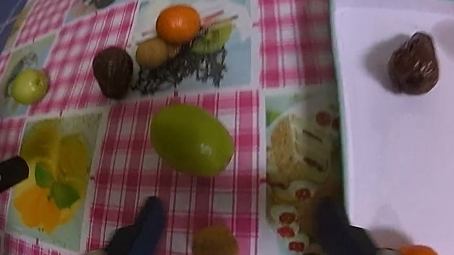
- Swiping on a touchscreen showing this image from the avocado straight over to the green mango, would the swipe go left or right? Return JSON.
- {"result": "right"}
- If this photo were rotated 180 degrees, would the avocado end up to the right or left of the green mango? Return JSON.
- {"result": "right"}
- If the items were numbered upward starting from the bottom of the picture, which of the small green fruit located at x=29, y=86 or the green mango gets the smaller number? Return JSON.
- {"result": "the green mango"}
